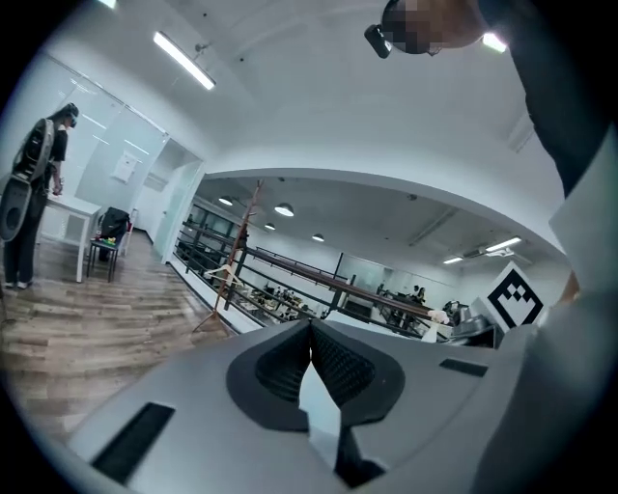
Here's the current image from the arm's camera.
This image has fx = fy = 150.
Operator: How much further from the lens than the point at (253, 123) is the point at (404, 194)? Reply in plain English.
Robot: 1.01m more distance.
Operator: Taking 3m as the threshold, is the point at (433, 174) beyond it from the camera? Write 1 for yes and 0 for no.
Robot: 0
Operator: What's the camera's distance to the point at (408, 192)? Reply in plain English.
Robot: The depth is 1.35m.
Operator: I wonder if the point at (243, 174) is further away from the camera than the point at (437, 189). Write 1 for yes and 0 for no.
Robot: 1
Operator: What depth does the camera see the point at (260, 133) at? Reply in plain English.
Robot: Close to 2.23m.
